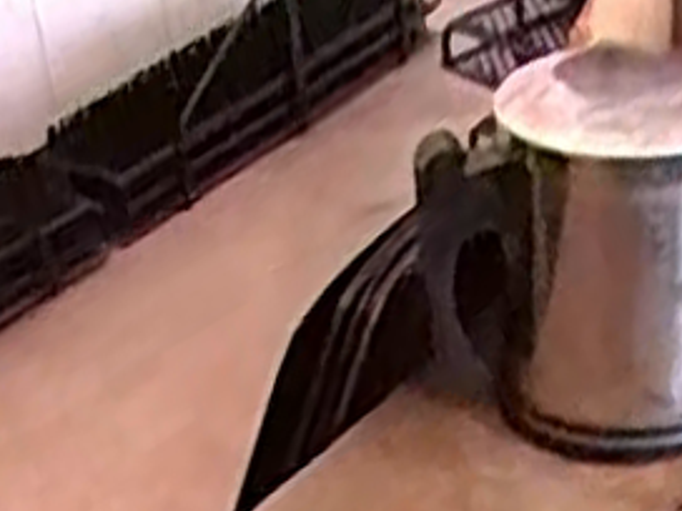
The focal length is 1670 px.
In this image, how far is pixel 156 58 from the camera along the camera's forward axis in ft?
6.453

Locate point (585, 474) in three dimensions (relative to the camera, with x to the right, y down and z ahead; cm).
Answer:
(8.1, 7.3, 56.0)

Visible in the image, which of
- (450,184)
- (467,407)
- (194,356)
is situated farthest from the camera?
(194,356)

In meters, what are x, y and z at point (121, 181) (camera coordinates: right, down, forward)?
(-0.243, -0.082, 1.846)

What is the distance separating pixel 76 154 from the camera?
1.912 meters

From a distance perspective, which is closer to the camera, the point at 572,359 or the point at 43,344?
the point at 572,359

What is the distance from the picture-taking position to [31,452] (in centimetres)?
157.5

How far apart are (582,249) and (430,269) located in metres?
0.049

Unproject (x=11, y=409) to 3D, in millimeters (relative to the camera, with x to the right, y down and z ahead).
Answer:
(-326, 152, 1626)

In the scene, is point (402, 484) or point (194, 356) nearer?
point (402, 484)

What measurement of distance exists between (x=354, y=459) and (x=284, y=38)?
134.4cm

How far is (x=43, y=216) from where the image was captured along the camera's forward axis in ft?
5.924

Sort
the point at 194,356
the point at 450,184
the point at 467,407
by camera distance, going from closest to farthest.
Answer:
the point at 450,184 < the point at 467,407 < the point at 194,356

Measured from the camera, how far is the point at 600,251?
0.541m

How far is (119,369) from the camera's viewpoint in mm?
1664

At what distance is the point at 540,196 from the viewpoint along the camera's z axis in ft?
1.758

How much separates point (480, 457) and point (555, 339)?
48mm

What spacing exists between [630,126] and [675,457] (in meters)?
0.114

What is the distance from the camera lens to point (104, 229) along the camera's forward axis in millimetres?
1826

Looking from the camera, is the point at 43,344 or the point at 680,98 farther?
the point at 43,344

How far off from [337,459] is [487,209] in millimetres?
103

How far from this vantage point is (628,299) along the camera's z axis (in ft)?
1.781

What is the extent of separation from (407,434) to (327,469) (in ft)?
0.106
